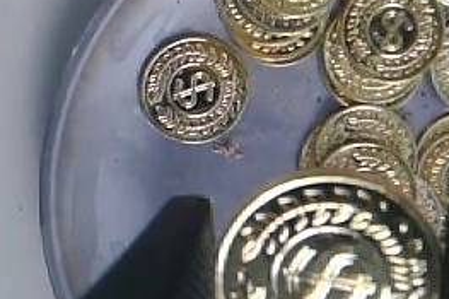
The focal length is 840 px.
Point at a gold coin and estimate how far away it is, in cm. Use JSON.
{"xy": [192, 79], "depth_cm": 26.4}
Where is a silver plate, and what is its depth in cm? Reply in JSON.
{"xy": [111, 170], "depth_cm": 26.4}
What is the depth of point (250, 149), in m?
0.270
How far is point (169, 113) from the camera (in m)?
0.265
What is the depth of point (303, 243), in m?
0.119
